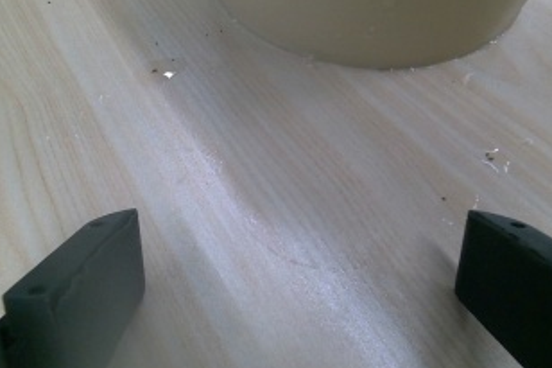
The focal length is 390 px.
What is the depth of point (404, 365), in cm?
9.3
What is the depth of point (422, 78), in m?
0.138
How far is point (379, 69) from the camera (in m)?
0.139
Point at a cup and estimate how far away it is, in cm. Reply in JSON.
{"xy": [382, 31], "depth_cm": 12.6}
